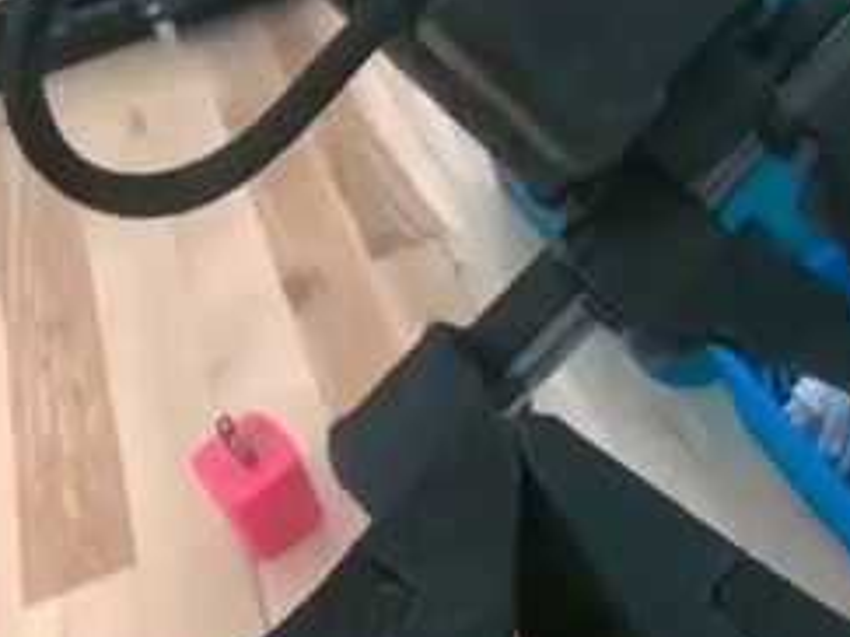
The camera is 35.2 cm above the table.
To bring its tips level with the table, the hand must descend 26.4 cm.
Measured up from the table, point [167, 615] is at 0.0 cm.
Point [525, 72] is 26.1 cm above the table.
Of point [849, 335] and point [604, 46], point [849, 335] is lower.
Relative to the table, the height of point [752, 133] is 22.4 cm.
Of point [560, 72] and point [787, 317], point [787, 317] is lower.
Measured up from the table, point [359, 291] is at 0.0 cm.
